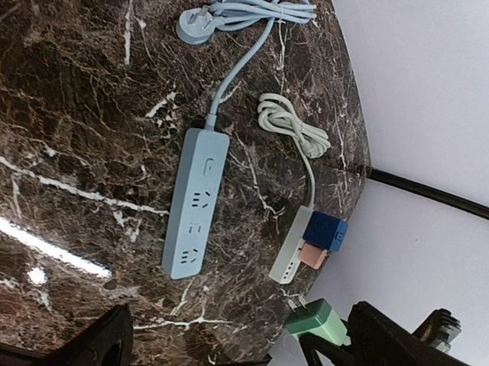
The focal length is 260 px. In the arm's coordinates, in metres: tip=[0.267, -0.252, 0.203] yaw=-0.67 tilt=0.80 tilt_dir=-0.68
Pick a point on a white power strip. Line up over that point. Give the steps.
White power strip: pixel (204, 150)
Spot straight below the gripper: (93, 184)
Error right in the image ≈ 0.110 m
Error up in the image ≈ 0.011 m
Image right, in the arm's axes = (cos(yaw), sin(yaw)) = (cos(-0.67), sin(-0.67)) = (0.784, -0.621)
Image up, in the arm's axes = (-sin(yaw), cos(yaw)) = (0.621, 0.784)
Move = error right · image right + error up · image up = 0.110 · (0.784, -0.621) + 0.011 · (0.621, 0.784) = (0.093, -0.060) m
New position = tip + move = (0.267, -0.252) + (0.093, -0.060) = (0.360, -0.312) m
Length of the move = √(0.093² + (-0.060)²) = 0.111 m
Already lined up (within 0.02 m)? 0.111 ≥ 0.02, so no
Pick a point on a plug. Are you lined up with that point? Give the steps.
Plug: pixel (316, 318)
Spot straight below the gripper: (93, 184)
Error right in the image ≈ 0.088 m
Error up in the image ≈ -0.093 m
Image right, in the arm's axes = (cos(yaw), sin(yaw)) = (cos(-0.67), sin(-0.67)) = (0.784, -0.621)
Image up, in the arm's axes = (-sin(yaw), cos(yaw)) = (0.621, 0.784)
Move = error right · image right + error up · image up = 0.088 · (0.784, -0.621) + (-0.093) · (0.621, 0.784) = (0.011, -0.128) m
New position = tip + move = (0.267, -0.252) + (0.011, -0.128) = (0.278, -0.380) m
Length of the move = √(0.011² + (-0.128)²) = 0.128 m
Lined up (within 0.02 m)? 0.128 ≥ 0.02, so no
